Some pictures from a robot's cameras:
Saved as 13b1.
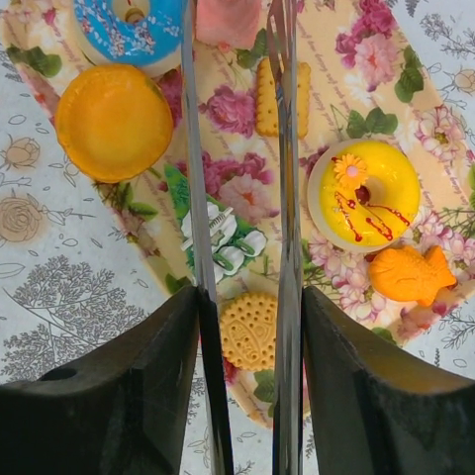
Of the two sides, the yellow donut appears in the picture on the right.
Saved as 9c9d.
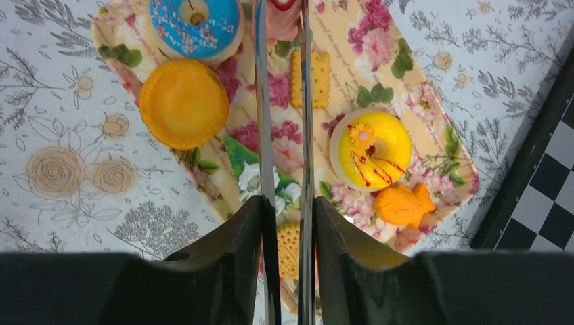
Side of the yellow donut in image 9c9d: left.
